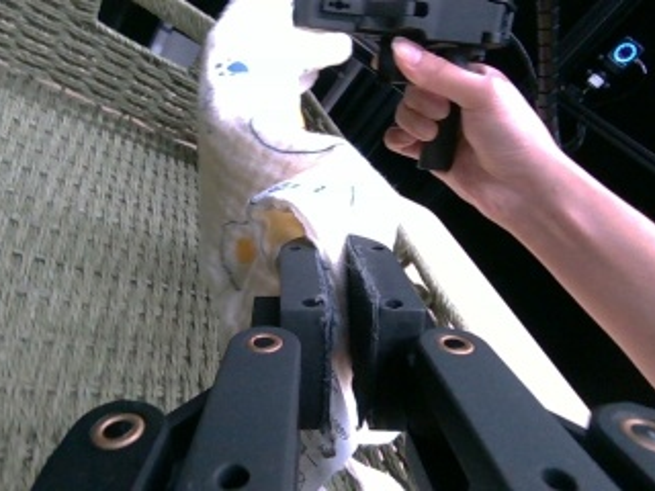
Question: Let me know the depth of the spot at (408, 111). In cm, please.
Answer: The camera is 31.3 centimeters from the spot at (408, 111).

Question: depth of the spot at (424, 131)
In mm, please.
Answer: Estimated at 311 millimeters.

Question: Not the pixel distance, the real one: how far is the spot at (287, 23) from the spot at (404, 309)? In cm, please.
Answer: It comes to 23.4 centimeters.

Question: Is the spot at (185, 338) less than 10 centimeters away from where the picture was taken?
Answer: Nope.

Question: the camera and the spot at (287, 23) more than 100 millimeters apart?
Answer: Yep.

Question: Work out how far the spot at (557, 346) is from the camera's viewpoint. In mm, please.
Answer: 1413 millimeters.

